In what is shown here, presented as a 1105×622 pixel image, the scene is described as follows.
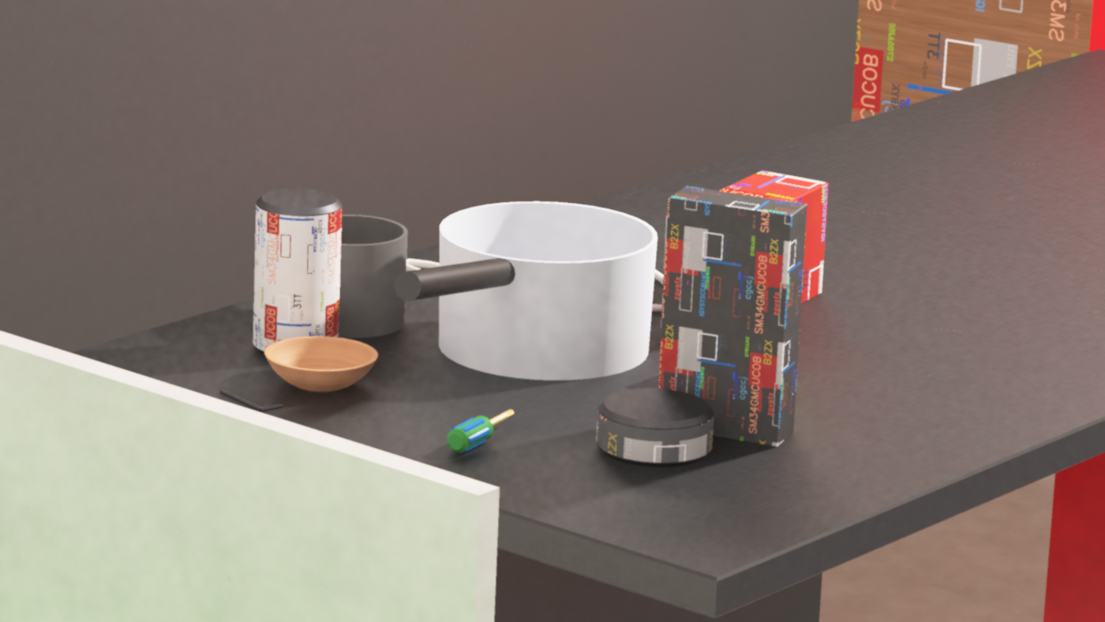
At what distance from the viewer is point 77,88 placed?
12.292ft

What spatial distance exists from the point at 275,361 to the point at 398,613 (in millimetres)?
553

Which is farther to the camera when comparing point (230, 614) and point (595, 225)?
point (595, 225)

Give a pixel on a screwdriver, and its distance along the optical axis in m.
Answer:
(473,432), 3.157 m

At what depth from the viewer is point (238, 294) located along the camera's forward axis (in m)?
3.972

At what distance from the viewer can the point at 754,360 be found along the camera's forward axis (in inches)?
125.49

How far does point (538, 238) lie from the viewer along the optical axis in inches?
136.45

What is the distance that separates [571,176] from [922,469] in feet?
3.989

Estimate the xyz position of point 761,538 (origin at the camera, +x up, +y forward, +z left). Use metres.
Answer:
(-0.158, 3.010, -0.145)

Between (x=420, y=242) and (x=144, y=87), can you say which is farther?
(x=420, y=242)

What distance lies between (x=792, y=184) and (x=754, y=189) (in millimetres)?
38

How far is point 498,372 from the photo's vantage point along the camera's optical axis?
131.31 inches

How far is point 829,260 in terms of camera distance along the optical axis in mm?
3673

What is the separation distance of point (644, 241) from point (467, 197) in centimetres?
81.0

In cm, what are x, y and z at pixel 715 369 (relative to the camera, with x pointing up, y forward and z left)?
(-4.3, 320.1, -12.0)

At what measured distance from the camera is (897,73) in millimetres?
6189

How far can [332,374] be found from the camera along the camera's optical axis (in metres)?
3.254
